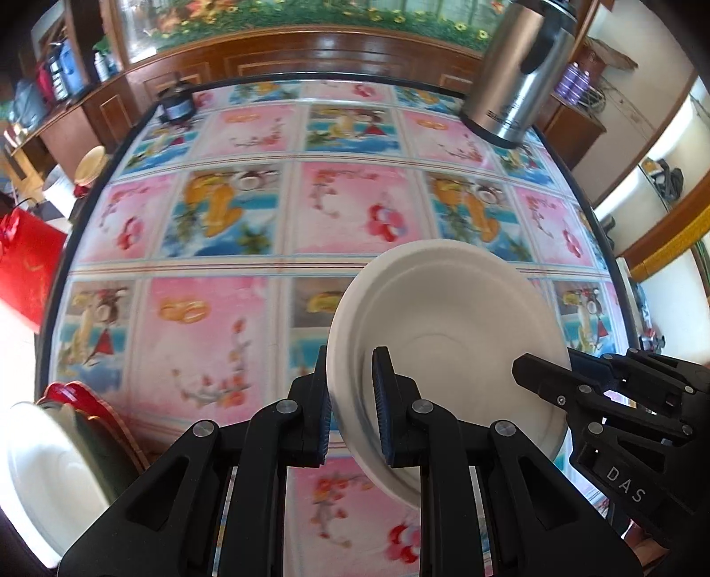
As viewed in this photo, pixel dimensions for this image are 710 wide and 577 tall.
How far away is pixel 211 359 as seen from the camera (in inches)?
7.62

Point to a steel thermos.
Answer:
(519, 80)

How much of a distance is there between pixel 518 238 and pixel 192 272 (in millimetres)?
351

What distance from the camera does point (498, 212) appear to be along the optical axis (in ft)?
0.955

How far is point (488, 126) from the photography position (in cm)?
33.5

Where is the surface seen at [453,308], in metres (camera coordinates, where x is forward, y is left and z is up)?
(0.154, -0.060, -0.011)

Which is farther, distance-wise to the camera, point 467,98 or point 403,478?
point 467,98

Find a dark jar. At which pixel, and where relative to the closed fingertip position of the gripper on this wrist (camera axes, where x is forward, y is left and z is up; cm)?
(177, 104), offset (15.3, 26.9, 32.0)

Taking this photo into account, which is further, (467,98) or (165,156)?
(467,98)

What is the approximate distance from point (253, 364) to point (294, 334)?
41 mm

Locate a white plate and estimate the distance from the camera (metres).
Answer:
[448, 337], 0.155 metres

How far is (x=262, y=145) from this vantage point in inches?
11.63

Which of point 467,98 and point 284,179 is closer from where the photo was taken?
point 284,179

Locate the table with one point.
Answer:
[213, 337]

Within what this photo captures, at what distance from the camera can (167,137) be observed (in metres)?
0.300

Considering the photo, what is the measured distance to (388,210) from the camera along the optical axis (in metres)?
0.268

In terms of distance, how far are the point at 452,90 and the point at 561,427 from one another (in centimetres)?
57.9

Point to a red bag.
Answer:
[26,262]

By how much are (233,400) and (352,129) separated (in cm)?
34.4

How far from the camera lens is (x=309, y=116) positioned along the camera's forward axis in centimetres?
33.0

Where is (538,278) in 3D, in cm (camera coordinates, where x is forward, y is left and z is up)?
(25.9, -21.1, 1.4)

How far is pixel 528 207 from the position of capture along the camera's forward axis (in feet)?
1.005

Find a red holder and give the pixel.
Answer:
(80, 395)
